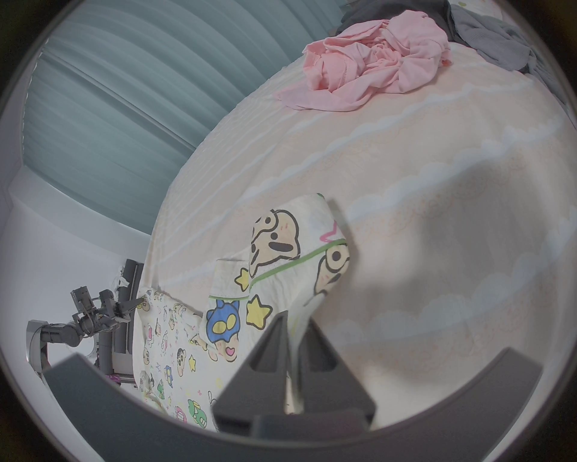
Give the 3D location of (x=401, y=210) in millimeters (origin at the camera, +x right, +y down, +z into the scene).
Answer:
(70, -12, 83)

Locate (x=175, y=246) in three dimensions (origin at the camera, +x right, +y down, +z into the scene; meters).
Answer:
(-0.286, 0.039, 0.342)

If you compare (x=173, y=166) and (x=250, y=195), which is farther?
(x=173, y=166)

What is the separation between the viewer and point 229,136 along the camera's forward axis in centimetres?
43.6

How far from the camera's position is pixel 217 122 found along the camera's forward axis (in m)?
0.974

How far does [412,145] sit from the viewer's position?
90 mm

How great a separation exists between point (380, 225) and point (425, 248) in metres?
0.030

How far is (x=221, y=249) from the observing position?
19.0 cm

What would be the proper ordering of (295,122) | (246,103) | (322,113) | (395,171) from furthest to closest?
(246,103), (295,122), (322,113), (395,171)

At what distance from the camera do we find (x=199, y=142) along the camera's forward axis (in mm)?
1070

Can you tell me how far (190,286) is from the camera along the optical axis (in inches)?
8.39

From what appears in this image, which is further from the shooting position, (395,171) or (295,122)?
(295,122)

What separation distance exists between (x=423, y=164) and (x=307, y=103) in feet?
0.632

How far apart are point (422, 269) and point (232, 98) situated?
4.335 ft

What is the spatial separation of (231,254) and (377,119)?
0.687ft

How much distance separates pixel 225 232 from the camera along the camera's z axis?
199 mm

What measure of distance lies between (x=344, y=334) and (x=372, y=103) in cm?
21.9

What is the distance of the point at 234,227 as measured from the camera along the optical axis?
0.189m

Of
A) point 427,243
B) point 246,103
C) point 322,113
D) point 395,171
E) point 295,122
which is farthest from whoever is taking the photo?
point 246,103

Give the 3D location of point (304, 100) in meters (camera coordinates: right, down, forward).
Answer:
(0.026, -0.205, 0.199)

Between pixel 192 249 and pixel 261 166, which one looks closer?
pixel 261 166

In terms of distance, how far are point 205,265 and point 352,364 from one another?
0.208 meters

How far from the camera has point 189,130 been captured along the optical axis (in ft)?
3.157
